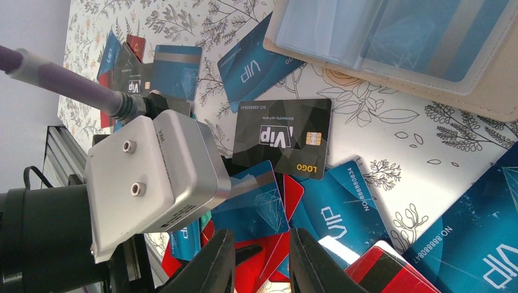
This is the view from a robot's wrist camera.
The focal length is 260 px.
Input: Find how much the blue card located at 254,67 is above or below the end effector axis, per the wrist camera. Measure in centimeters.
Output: Up by 4.0 centimetres
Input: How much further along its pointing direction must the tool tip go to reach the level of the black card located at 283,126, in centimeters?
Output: 11.1 centimetres
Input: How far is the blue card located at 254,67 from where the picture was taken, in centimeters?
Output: 21.6 centimetres
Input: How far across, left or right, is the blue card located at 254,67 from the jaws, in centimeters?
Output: Left by 1.1 centimetres
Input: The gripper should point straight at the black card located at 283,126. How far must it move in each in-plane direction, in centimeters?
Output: Right by 1.2 centimetres and up by 0.3 centimetres
